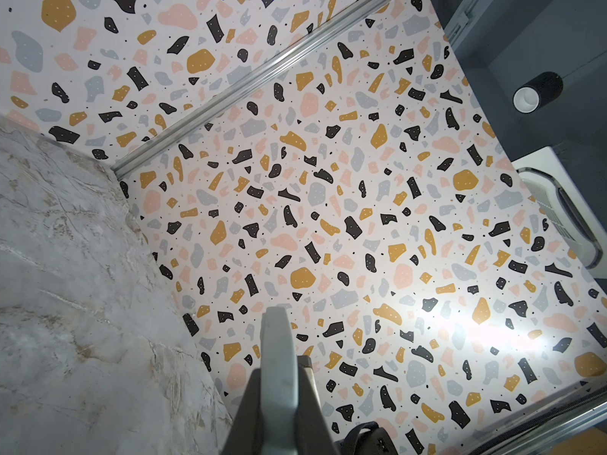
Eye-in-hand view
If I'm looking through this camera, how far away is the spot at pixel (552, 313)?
~702 millimeters.
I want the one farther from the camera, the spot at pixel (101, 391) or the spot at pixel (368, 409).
The spot at pixel (368, 409).
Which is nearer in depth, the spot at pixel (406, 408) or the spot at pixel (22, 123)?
The spot at pixel (22, 123).
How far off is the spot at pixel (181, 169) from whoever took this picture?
~684 millimeters.
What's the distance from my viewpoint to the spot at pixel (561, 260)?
~725 millimeters.
